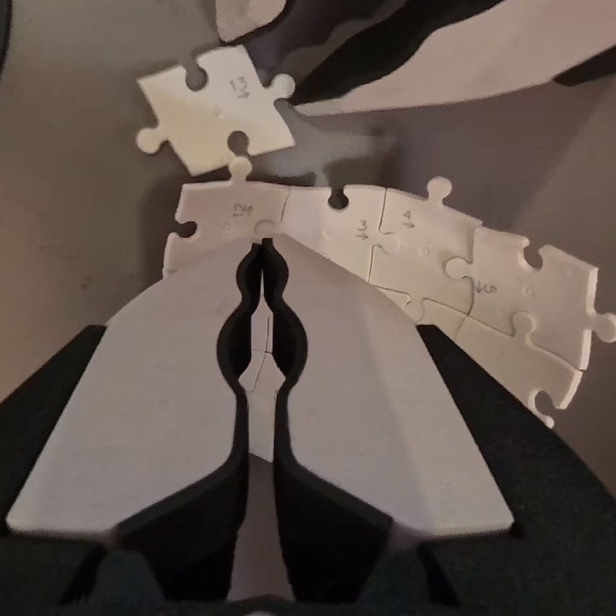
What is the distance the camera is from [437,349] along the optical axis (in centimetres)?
9.2

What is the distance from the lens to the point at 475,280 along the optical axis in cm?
13.3

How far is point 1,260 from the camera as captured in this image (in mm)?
126

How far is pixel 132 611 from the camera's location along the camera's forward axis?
0.052m

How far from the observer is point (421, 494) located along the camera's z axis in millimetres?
70

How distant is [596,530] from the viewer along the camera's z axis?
0.220 feet

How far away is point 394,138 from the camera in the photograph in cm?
14.6

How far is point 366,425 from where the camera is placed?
78 mm

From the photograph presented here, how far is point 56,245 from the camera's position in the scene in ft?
0.424
